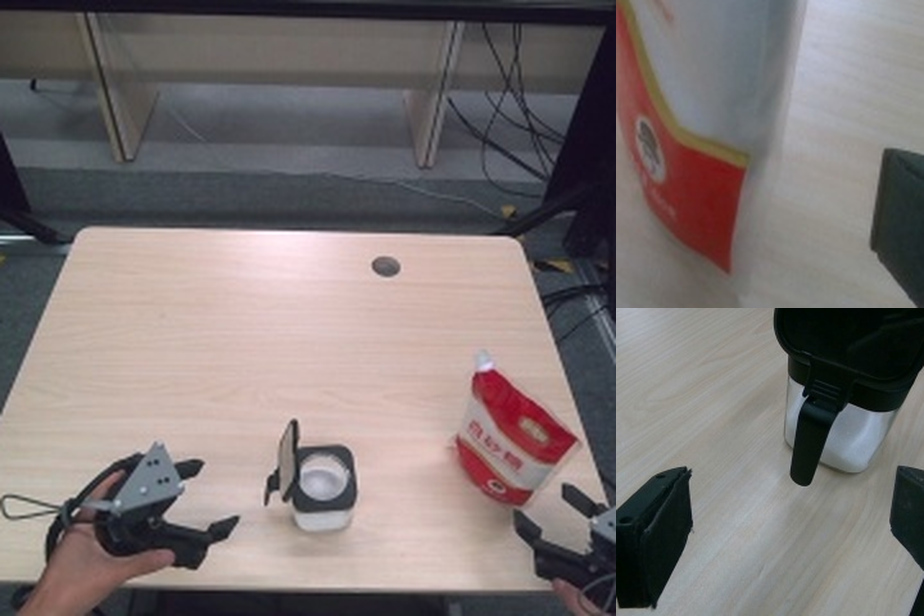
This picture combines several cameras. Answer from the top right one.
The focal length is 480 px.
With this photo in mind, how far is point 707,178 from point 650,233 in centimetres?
5.6

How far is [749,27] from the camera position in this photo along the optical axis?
0.093m

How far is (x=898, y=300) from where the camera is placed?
0.175 meters

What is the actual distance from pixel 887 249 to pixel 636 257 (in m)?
0.096

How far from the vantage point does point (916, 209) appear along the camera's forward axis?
93 mm

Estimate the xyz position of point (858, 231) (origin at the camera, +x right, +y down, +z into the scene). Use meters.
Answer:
(0.032, 0.029, 0.192)

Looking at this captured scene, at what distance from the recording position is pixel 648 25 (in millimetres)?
119

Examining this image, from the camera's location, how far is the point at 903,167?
0.097 meters

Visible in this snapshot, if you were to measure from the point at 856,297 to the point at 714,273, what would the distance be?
48 millimetres

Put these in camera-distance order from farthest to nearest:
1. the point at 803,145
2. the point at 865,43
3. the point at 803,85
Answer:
the point at 865,43
the point at 803,85
the point at 803,145

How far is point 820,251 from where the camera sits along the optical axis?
7.19 inches

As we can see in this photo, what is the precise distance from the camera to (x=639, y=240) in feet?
0.558

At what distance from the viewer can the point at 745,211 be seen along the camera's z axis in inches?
5.34

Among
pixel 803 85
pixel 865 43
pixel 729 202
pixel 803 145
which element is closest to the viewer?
pixel 729 202

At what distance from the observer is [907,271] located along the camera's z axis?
9.6 cm

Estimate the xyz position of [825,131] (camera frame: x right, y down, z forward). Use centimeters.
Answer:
(2.4, -1.0, 22.9)

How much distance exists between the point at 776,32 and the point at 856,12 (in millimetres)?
231

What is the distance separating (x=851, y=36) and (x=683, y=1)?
0.667 ft

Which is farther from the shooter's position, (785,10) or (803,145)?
(803,145)

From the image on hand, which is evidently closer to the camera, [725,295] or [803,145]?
[725,295]

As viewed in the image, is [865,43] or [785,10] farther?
[865,43]

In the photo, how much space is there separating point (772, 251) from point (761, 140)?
7.4 centimetres

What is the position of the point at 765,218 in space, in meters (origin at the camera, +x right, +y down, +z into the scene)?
(-0.003, 0.025, 0.188)
